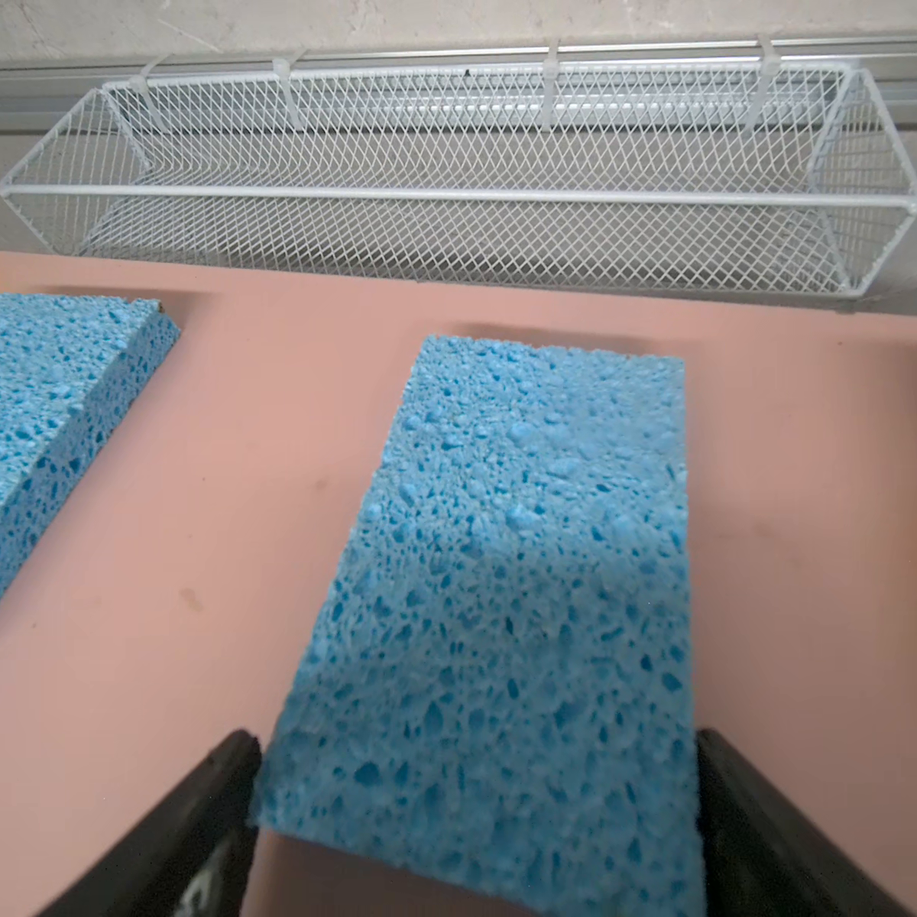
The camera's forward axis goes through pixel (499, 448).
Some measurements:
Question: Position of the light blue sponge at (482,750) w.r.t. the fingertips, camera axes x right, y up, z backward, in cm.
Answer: 0.3, 0.6, 1.1

